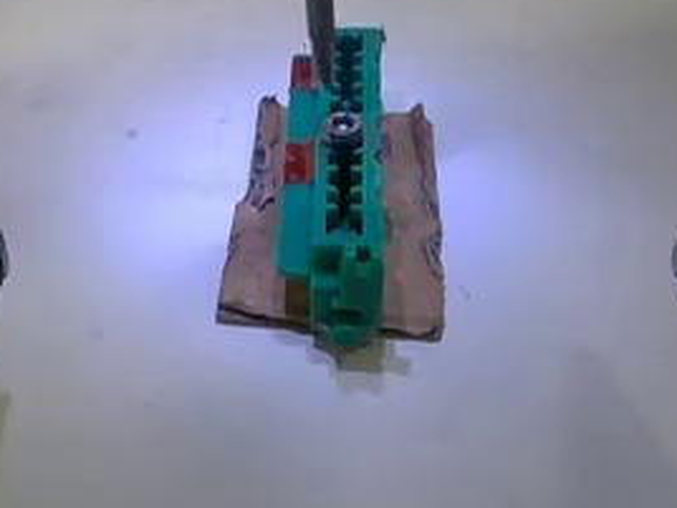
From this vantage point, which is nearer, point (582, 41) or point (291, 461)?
point (291, 461)

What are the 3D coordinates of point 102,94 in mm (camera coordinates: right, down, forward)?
(-38, -26, 156)

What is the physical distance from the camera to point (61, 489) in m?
0.110

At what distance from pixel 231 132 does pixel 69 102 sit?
28mm

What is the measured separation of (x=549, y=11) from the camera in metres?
0.174

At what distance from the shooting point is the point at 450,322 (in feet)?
0.419

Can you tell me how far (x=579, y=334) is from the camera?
127 mm

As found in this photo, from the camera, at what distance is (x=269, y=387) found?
0.395ft

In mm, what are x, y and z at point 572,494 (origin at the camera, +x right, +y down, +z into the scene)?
(26, 26, 112)

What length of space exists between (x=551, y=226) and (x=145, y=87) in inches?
2.66

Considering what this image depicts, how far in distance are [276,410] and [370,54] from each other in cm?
5.7

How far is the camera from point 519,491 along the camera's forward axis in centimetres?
11.3

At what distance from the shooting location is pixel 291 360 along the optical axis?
123 millimetres

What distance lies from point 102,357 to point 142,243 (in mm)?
19

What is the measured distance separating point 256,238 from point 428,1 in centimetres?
6.5

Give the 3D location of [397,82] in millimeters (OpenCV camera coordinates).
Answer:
(10, -28, 159)

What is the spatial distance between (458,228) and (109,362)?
0.051 meters

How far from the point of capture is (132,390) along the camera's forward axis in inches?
4.71

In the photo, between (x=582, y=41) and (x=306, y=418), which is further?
(x=582, y=41)

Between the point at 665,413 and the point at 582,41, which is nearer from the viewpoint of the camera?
the point at 665,413

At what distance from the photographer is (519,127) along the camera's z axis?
0.153m
